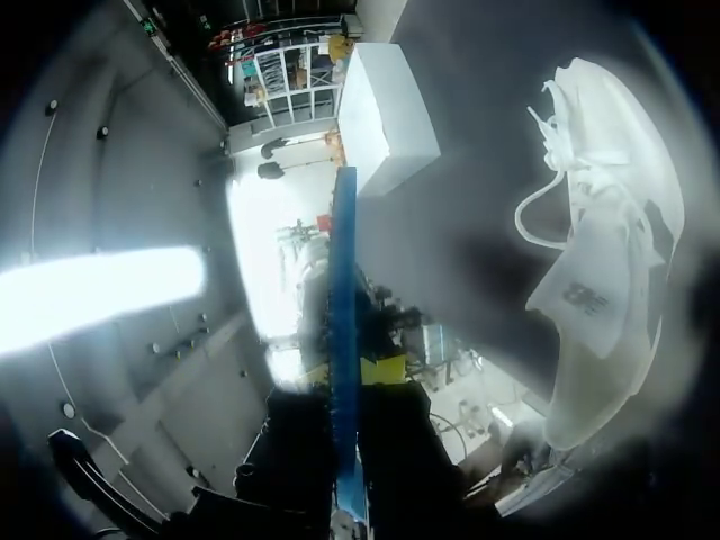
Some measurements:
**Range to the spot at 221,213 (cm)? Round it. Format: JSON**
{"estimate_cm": 431}

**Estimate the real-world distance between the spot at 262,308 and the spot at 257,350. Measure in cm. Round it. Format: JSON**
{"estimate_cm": 90}

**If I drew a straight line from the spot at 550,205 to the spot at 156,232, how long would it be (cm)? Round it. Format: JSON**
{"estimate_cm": 353}

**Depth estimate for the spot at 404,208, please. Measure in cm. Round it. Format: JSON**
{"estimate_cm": 60}

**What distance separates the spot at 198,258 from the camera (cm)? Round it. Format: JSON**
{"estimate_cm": 343}

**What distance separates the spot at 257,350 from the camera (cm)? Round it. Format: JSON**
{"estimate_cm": 448}

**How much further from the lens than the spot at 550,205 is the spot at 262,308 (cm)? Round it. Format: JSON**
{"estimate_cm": 440}

